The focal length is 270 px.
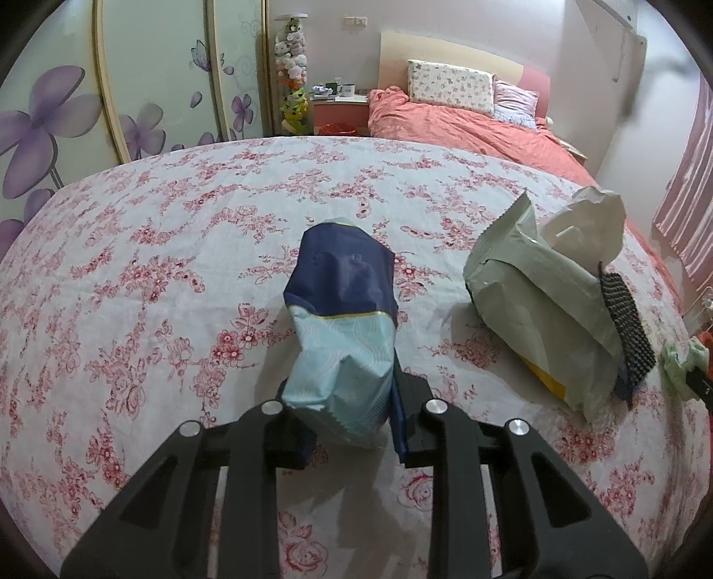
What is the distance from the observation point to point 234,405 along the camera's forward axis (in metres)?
0.114

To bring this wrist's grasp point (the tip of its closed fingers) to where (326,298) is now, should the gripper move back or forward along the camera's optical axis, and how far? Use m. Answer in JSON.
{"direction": "back", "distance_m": 0.030}

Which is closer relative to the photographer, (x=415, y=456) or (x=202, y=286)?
(x=415, y=456)

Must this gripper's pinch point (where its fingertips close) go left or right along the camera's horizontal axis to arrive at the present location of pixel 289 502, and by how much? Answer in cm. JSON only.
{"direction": "left", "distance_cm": 2.7}

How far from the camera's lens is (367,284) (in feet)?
0.344

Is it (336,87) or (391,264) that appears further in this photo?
(336,87)

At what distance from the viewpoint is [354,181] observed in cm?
24.4

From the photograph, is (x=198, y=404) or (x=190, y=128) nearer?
(x=198, y=404)

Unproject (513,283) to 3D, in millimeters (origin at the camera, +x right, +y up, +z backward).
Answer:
(83, 4, -126)

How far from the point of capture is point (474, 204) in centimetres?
23.5

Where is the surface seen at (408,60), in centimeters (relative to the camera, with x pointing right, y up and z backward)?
(39.4, 169.8, -145.0)

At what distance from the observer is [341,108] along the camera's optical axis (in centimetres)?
159.5

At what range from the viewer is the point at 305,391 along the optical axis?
2.78 inches

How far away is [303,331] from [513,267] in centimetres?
11.1

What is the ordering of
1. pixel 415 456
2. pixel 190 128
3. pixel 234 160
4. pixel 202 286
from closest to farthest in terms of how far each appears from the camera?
pixel 415 456, pixel 202 286, pixel 234 160, pixel 190 128

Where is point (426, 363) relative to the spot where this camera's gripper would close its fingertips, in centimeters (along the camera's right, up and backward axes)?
(3.7, -0.2, -0.3)

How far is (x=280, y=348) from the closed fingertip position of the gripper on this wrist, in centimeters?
3.8

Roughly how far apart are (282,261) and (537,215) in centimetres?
25.9

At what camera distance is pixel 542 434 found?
106 mm

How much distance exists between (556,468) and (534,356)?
0.293 feet

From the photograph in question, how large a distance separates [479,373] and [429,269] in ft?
0.247

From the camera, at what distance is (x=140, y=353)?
12.3 cm

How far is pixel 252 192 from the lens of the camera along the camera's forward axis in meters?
0.229

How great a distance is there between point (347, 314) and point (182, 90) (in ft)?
4.629

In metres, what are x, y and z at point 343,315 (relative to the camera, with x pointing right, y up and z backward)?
(-0.004, -0.008, -0.096)

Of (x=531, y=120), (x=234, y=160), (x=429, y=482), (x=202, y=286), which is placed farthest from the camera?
(x=531, y=120)

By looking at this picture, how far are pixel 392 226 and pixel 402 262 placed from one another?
0.128 ft
